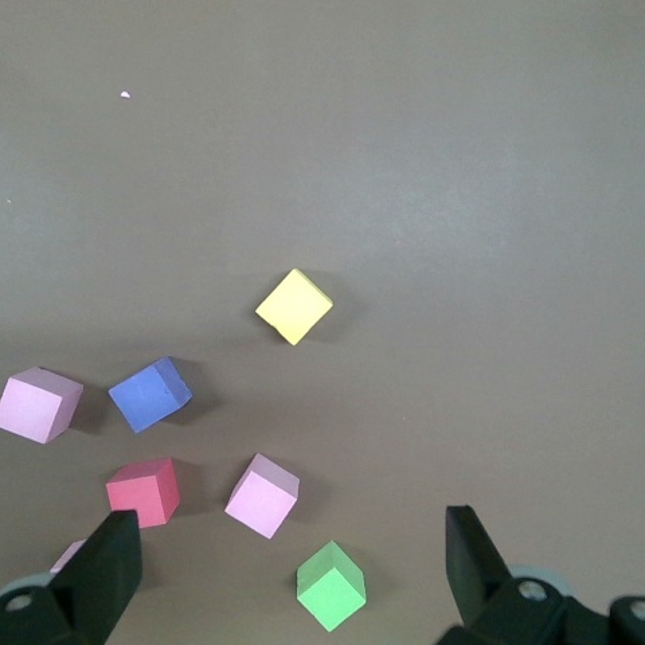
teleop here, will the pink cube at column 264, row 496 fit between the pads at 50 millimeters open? No.
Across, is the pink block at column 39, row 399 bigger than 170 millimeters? No.
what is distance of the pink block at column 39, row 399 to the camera 577 millimeters.
